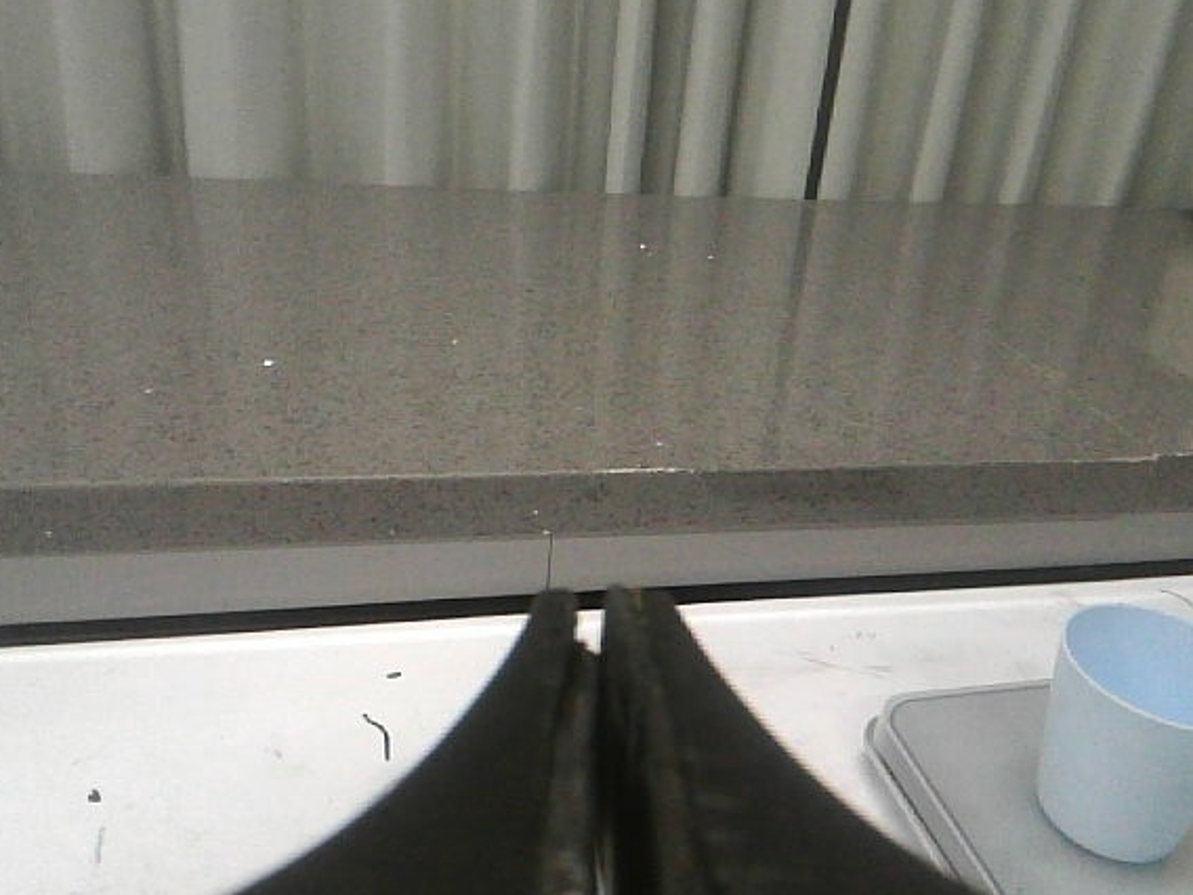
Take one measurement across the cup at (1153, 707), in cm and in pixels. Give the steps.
Physical span ≈ 10.1 cm
Edges: (1104, 856), (1182, 621)
Apparent span = √((1182 − 1104)² + (856 − 621)²) = 248 px
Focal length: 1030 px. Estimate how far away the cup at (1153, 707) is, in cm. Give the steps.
Depth = focal length × physical span / apparent span = 1030 × 10.1 / 248 = 41.9 cm
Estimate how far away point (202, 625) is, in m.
0.567
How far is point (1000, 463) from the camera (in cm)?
61.2
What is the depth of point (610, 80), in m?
1.119
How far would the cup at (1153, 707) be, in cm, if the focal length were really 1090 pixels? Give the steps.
Depth = focal length × physical span / apparent span = 1090 × 10.1 / 248 = 44.4 cm
